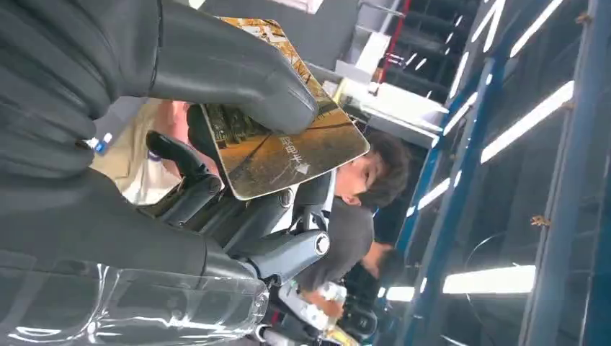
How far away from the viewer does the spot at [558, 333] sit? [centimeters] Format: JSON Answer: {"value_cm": 185.2}
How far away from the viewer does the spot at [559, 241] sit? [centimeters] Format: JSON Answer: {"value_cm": 196.3}
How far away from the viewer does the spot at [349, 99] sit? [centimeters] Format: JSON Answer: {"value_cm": 314.9}
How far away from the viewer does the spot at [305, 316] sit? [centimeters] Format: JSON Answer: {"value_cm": 190.3}
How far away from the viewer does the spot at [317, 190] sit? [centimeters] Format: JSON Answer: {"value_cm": 13.5}
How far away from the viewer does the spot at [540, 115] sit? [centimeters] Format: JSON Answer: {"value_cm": 275.2}
